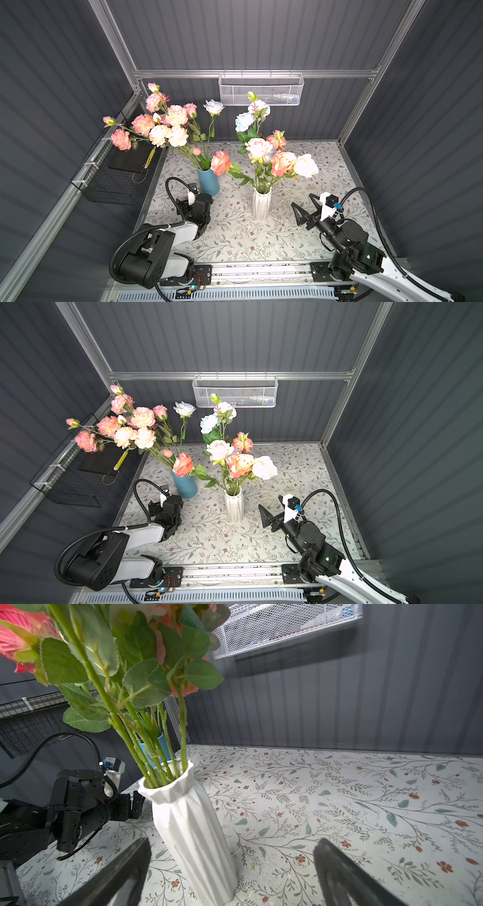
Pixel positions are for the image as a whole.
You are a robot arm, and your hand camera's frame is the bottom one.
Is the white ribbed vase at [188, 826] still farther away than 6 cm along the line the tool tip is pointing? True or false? True
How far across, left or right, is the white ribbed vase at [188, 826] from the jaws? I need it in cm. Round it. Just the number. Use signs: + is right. -5
